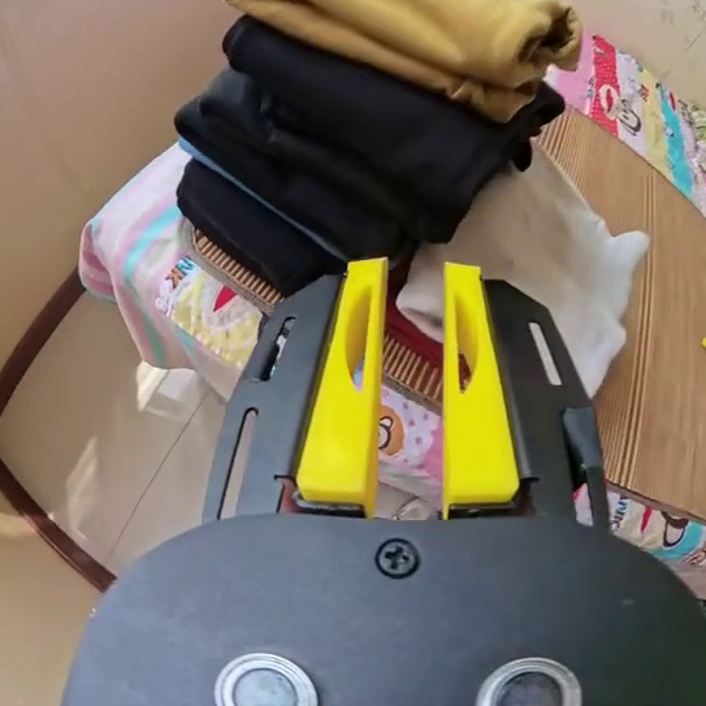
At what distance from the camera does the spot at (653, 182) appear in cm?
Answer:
74.3
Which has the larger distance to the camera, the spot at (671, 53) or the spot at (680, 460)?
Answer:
spot at (671, 53)
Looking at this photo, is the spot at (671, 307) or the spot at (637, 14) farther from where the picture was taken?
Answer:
spot at (637, 14)
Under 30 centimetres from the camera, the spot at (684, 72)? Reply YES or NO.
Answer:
NO
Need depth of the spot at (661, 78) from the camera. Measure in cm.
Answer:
94.4
